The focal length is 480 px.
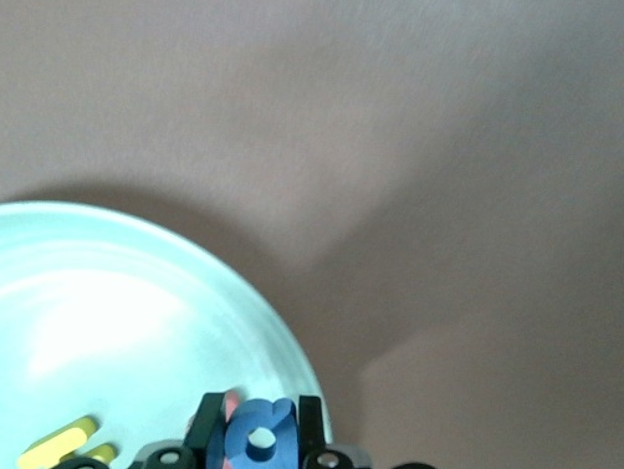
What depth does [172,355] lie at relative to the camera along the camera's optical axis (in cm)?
19.2

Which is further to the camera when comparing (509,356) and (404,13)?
(509,356)

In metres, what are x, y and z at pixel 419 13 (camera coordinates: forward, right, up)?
(0.181, 0.039, 0.081)

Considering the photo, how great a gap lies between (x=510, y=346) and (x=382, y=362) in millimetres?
54

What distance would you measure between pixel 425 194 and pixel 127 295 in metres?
0.124

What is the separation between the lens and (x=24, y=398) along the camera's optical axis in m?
0.193

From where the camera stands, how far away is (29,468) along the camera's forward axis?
0.189 meters

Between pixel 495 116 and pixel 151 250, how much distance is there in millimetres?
139

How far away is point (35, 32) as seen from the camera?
0.176 m

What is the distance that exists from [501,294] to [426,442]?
0.071m

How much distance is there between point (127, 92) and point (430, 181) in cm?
12.0

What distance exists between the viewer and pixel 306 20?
0.589 ft

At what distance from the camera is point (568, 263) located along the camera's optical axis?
0.197 m

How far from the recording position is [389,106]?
0.185 m

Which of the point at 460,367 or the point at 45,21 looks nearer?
the point at 45,21

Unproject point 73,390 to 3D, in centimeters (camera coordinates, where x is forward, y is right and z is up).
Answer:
(19.3, -9.9, -6.5)

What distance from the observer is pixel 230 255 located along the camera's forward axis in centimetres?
19.1

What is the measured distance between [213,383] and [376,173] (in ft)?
0.351

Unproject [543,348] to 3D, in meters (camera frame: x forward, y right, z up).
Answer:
(0.202, 0.096, -0.048)

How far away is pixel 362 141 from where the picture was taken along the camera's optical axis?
0.612ft

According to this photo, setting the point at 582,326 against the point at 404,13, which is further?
the point at 582,326
